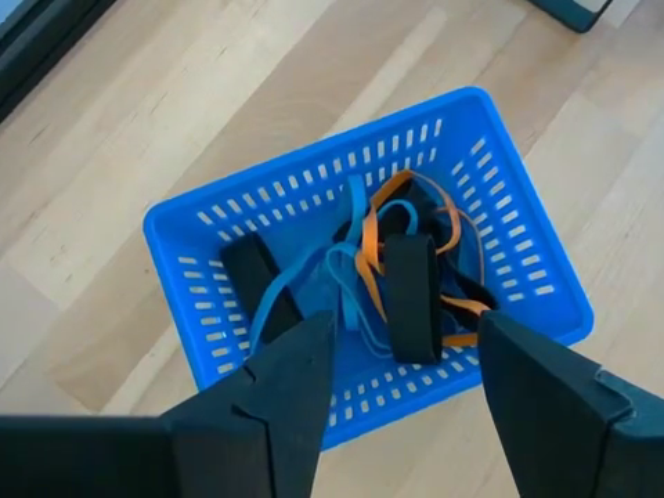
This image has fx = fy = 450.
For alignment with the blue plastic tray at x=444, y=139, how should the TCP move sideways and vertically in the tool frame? Right by 28 millimetres, then up by 34 millimetres
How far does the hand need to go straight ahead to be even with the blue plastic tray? 124 millimetres
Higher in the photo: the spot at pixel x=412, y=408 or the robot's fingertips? The robot's fingertips
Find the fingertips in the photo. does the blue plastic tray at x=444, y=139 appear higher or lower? Higher
